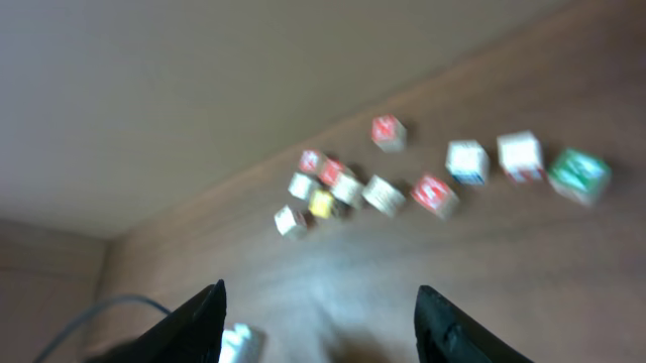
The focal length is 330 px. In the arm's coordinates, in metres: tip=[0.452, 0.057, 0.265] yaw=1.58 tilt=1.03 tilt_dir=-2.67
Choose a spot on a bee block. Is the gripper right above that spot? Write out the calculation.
Bee block: at (579, 172)
Where the gripper would land: (501, 325)
Offset right in the picture ~ 0.090 m
Offset up in the picture ~ 0.115 m
Picture right, in the arm's axes = (cos(yaw), sin(yaw)) = (cos(1.58), sin(1.58)) = (-0.009, 1.000)
Picture up, in the arm's axes = (-sin(yaw), cos(yaw)) = (-1.000, -0.009)
Move = offset right * picture right + offset up * picture up = 0.090 * (-0.009, 1.000) + 0.115 * (-1.000, -0.009) = (-0.116, 0.089) m
Target = tip + move = (0.452, 0.057) + (-0.116, 0.089) = (0.336, 0.146) m
Length of the move = sqrt((-0.116)**2 + 0.089**2) = 0.146 m
Lined up (within 0.02 m)? 0.146 >= 0.02, so no
